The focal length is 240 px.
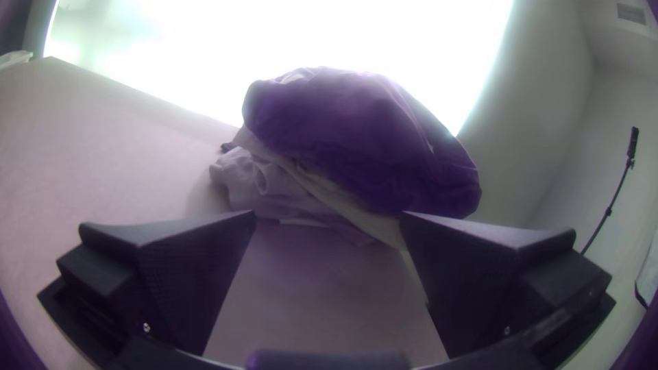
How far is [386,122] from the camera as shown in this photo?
0.814ft

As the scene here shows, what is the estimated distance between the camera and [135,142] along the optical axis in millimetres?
279

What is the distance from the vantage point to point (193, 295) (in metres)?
0.054

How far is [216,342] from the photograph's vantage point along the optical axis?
0.124m

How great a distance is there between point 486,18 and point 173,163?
3.173ft

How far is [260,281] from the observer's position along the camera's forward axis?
205mm

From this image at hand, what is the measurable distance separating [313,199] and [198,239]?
0.234 m

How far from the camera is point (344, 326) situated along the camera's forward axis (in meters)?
0.191

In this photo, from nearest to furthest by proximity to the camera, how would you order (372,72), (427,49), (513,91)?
(372,72) → (427,49) → (513,91)

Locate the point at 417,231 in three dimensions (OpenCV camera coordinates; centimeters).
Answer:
(3.6, 3.1, 8.8)

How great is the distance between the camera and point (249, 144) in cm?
28.0

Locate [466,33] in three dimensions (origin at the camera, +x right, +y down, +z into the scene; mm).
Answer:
(452, -410, 603)

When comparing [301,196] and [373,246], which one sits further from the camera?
[373,246]

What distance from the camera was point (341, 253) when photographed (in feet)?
0.976

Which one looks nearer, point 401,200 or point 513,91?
point 401,200

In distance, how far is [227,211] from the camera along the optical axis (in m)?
0.272

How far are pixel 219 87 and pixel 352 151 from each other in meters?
0.509

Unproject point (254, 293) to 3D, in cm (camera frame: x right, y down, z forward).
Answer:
(-7.1, 13.0, 18.8)

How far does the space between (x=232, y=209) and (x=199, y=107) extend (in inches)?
14.61

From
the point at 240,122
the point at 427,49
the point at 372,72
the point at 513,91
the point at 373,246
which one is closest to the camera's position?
the point at 372,72

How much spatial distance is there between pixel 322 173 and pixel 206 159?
0.203 m

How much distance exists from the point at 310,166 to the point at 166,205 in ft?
0.603

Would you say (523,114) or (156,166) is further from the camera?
(523,114)
